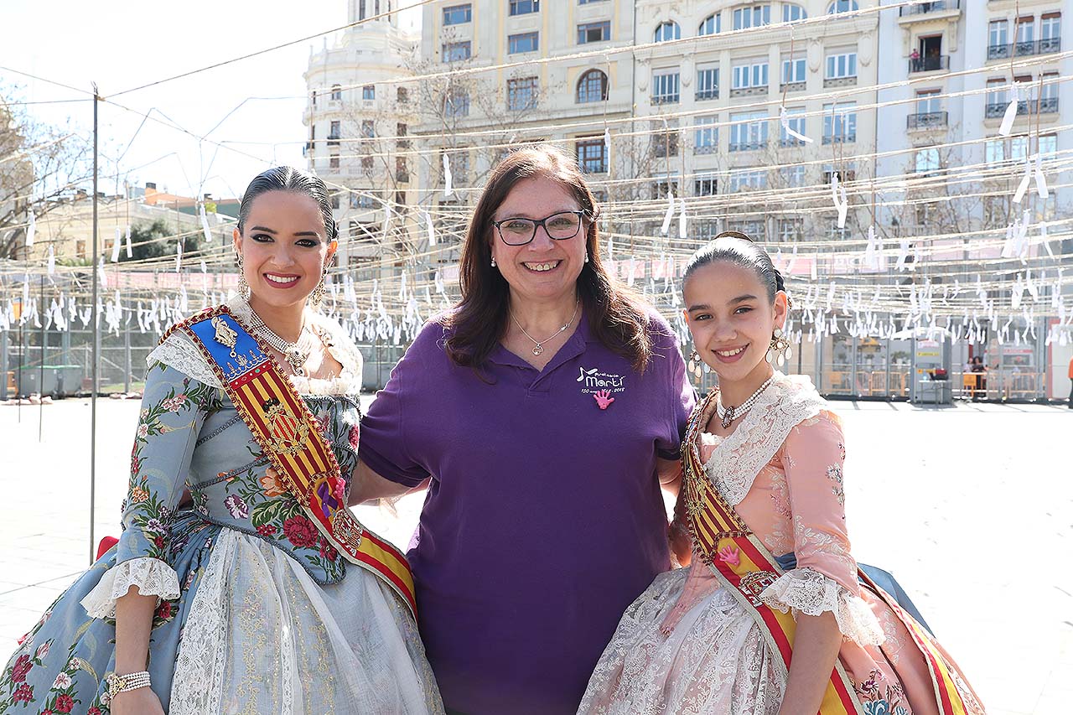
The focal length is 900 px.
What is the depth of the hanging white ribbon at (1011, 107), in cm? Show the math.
Edges: (1017, 83), (1002, 136)
True size ~ 33.7 cm
Size in pixels = sqrt((1017 - 1002)**2 + (136 - 83)**2) = 55 px
Distance = focal length * true size / size in pixels = 900 * 33.7 / 55 = 551.5 cm
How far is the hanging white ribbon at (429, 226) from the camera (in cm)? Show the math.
Edges: (428, 212), (432, 246)
True size ~ 33.8 cm
Size in pixels = sqrt((432 - 428)**2 + (246 - 212)**2) = 34 px
Distance = focal length * true size / size in pixels = 900 * 33.8 / 34 = 894.7 cm
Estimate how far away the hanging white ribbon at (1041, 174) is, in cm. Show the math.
Edges: (1035, 154), (1043, 199)
True size ~ 30.9 cm
Size in pixels = sqrt((1043 - 1035)**2 + (199 - 154)**2) = 46 px
Distance = focal length * true size / size in pixels = 900 * 30.9 / 46 = 604.6 cm
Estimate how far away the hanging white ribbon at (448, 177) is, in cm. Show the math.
Edges: (446, 153), (448, 196)
True size ~ 35.7 cm
Size in pixels = sqrt((448 - 446)**2 + (196 - 153)**2) = 43 px
Distance = focal length * true size / size in pixels = 900 * 35.7 / 43 = 747.2 cm
